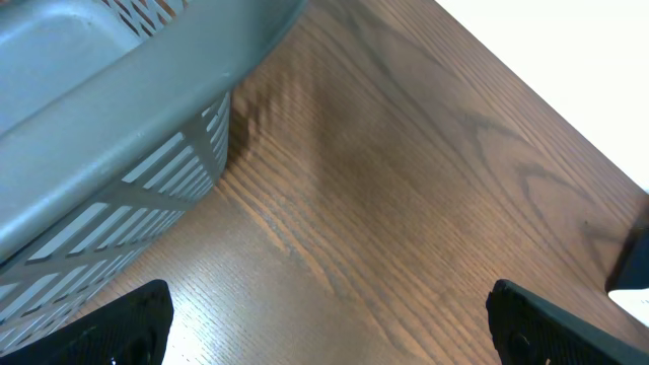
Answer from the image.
1. So which is further, the point at (437, 164) or the point at (20, 179)?
The point at (437, 164)
2. how about the point at (562, 45), is it farther than 50 centimetres from the camera
Return a boolean.
False
3. Camera distance of the point at (568, 291)?
37.7 centimetres
4. Let me know the depth of the point at (549, 77).
39.9 centimetres
5. Is the point at (233, 142) out past 18 centimetres from the camera? Return a boolean.
True
6. I need to know: is the point at (580, 229) over 88 centimetres from the camera? Return a boolean.
False
